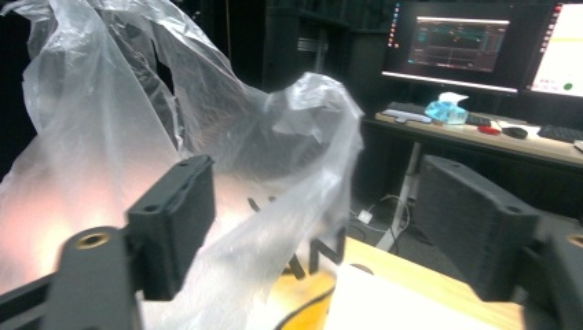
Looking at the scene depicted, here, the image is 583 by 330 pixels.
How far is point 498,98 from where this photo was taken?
1.415 m

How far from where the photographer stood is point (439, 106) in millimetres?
1236

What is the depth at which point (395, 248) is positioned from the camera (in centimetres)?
157.5

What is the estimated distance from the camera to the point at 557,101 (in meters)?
1.283

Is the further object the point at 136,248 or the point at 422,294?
the point at 422,294

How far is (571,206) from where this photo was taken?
4.548 feet

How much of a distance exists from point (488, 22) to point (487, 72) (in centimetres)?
20.3

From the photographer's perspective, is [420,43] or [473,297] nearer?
[473,297]

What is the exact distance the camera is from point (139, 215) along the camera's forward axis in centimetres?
6.7

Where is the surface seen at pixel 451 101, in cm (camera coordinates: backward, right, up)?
(-119.5, 64.5, 25.6)

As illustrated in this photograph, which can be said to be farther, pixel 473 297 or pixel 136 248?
pixel 473 297

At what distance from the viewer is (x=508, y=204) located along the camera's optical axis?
0.069 m

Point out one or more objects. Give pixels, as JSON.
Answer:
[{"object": "bag", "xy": [103, 138]}]

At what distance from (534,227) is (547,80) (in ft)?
5.052

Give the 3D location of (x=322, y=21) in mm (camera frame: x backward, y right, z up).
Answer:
(-1713, 181, 825)

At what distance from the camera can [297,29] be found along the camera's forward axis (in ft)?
5.102

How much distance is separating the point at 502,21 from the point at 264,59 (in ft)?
3.463

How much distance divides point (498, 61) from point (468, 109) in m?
0.284
